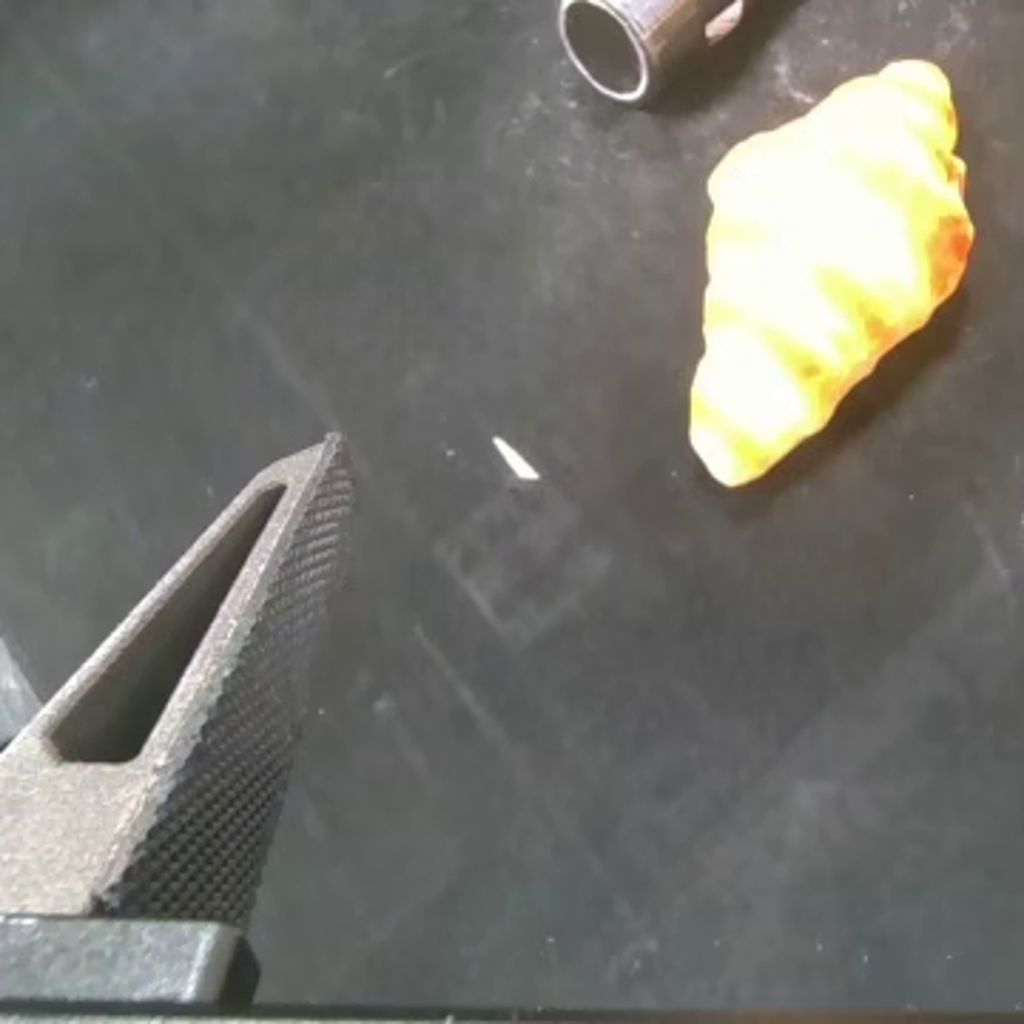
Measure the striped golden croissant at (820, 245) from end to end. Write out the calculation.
Actual span ≈ 11.8 cm
Edges: (701, 365), (954, 112)
Apparent span = √((954 - 701)² + (365 - 112)²) = 358 px
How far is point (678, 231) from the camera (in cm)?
33.4
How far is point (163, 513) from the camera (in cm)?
35.2
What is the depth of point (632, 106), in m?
0.35
